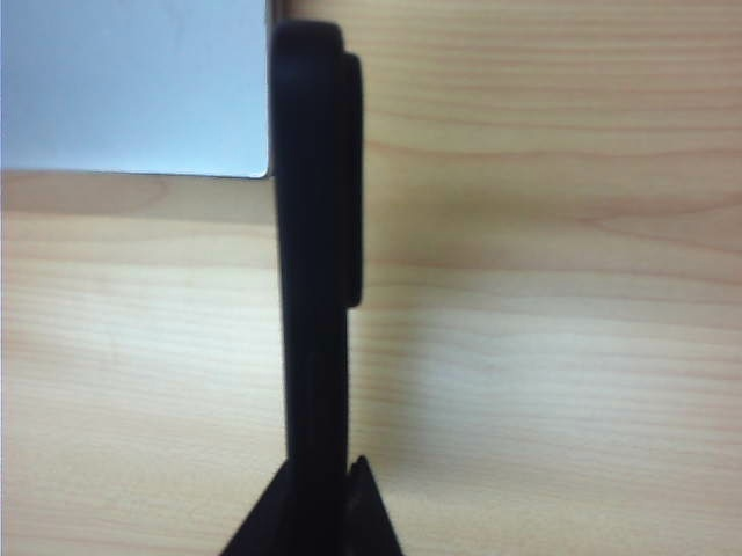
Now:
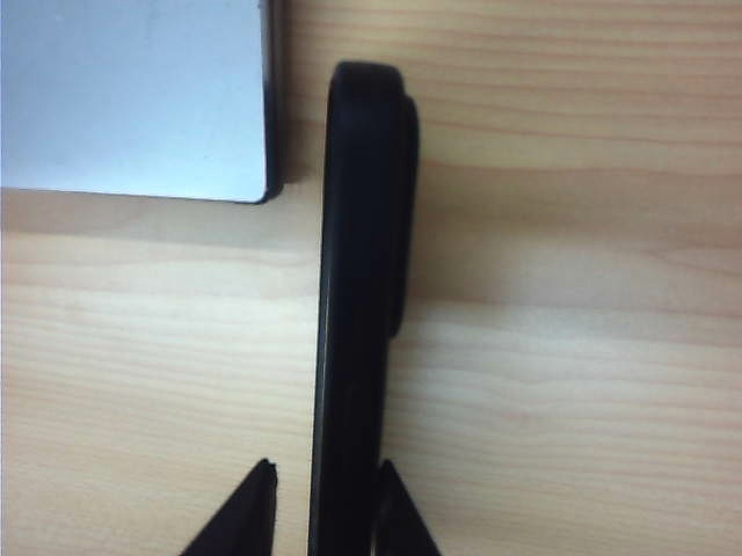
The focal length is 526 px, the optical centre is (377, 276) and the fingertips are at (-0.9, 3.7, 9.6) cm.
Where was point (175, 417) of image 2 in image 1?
[187, 378]
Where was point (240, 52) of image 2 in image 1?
[247, 55]
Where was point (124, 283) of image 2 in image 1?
[147, 256]
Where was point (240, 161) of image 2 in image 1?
[245, 142]
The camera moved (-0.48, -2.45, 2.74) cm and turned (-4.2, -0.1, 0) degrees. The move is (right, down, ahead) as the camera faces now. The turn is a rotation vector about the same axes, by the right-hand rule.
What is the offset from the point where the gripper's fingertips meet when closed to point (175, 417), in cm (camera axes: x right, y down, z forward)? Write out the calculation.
Match in image 1: (187, 378)
Lens distortion: small
Without the rotation = (187, 378) rotated by (4.2, 0.1, 0) degrees = (190, 338)
Parallax in y = 338 - 417 = -79 px
Pixels from centre = 338 - 276 = 62 px
Depth = (focal length × move down - pixels from centre × move ahead) / parallax = (526 × (-2.45) - 62 × 2.74) / (-79) = (-1288.7 - 169.88) / (-79) = -1458.58 / (-79) = 18.5 cm
Right of the camera = (x - centre x) × depth / focal length = (175 - 377) × 18.5 / 526 = -7.1 cm
Down from the camera = (y - centre y) × depth / focal length = (417 - 276) × 18.5 / 526 = 5.0 cm
From the fingertips = (right, down, depth) - fingertips = (-7.1, 5.0, 18.5) - (-0.9, 3.7, 9.6) = (-6.2, 1.3, 8.9) cm
Between the fingers? no
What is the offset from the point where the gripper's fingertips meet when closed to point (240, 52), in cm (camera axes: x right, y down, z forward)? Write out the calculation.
Match in image 1: (247, 55)
Lens distortion: small
Without the rotation = (247, 55) rotated by (4.2, 0.1, 0) degrees = (243, 8)
Parallax in y = 8 - 52 = -44 px
Pixels from centre = 8 - 276 = -268 px
Depth = (focal length × move down - pixels from centre × move ahead) / parallax = (526 × (-2.45) - (-268) × 2.74) / (-44) = (-1288.7 - (-734.32)) / (-44) = -554.38 / (-44) = 12.6 cm
Right of the camera = (x - centre x) × depth / focal length = (240 - 377) × 12.6 / 526 = -3.3 cm
Down from the camera = (y - centre y) × depth / focal length = (52 - 276) × 12.6 / 526 = -5.4 cm
From the fingertips = (right, down, depth) - fingertips = (-3.3, -5.4, 12.6) - (-0.9, 3.7, 9.6) = (-2.4, -9.1, 3.0) cm
Between the fingers? no
